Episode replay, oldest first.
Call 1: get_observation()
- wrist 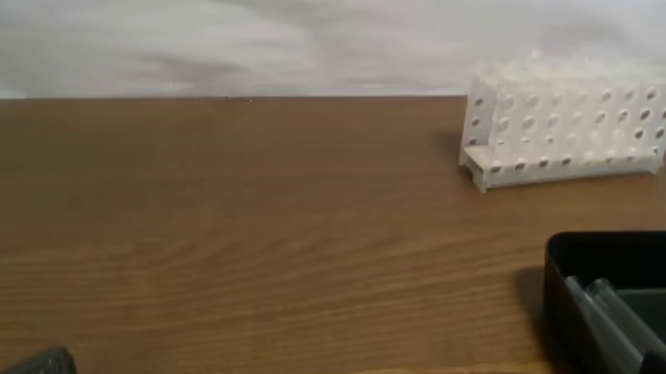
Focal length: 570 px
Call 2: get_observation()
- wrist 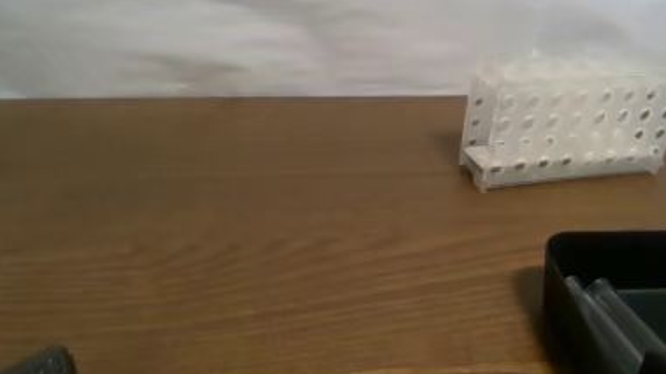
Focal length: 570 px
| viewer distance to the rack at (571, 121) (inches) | 17.7 |
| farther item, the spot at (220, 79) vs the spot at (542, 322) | spot at (220, 79) |
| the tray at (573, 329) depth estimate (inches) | 12.1 |
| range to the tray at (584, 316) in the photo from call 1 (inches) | 11.6 |
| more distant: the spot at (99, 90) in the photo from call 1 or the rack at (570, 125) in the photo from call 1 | spot at (99, 90) in the photo from call 1 |
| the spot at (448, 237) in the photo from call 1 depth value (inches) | 16.3 |
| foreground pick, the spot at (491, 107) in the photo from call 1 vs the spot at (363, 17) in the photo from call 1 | spot at (491, 107) in the photo from call 1 |
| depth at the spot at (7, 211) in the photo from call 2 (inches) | 17.1 |
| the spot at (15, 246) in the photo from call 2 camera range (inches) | 15.7 |
